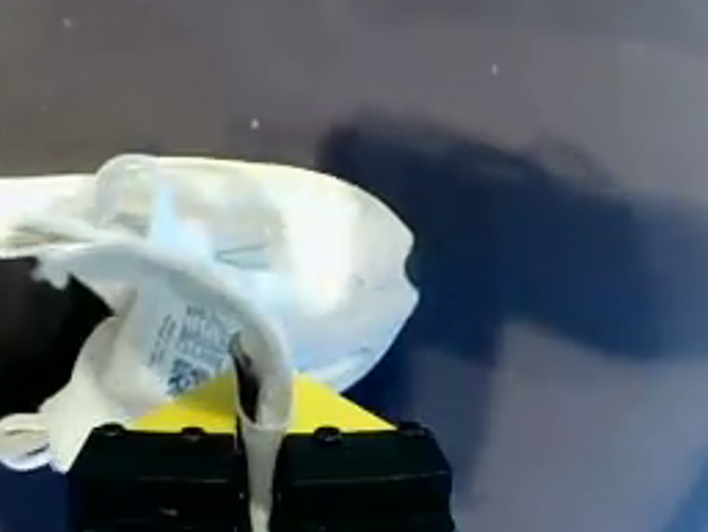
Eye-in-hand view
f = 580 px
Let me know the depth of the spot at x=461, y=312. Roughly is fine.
27 centimetres, roughly.
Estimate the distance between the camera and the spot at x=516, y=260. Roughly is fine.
29 centimetres or so.
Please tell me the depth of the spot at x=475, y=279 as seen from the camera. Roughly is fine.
Roughly 28 centimetres from the viewpoint.
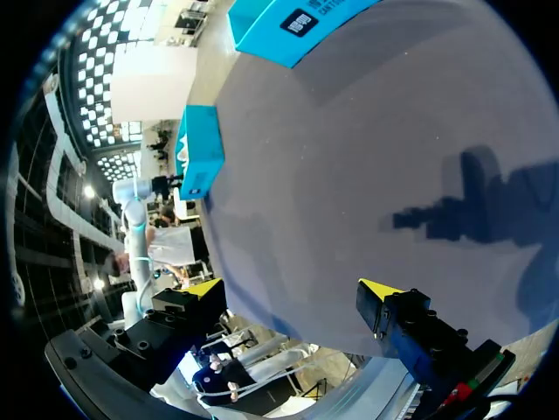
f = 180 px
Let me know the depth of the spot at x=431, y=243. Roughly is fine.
19 centimetres, roughly.
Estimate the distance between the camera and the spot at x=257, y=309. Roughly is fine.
64 centimetres or so.
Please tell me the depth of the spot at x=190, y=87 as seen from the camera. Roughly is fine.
Roughly 414 centimetres from the viewpoint.
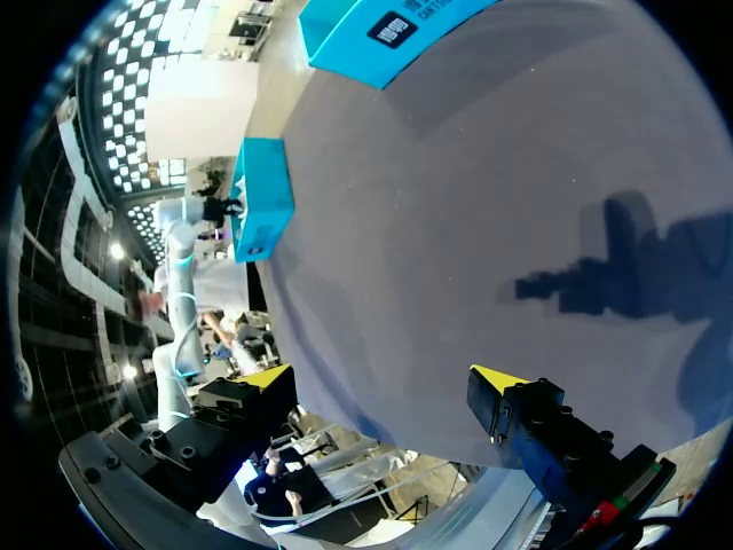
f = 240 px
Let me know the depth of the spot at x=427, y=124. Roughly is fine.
28 centimetres, roughly.
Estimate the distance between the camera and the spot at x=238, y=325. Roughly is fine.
369 centimetres or so.
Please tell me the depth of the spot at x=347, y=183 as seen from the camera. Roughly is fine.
Roughly 43 centimetres from the viewpoint.
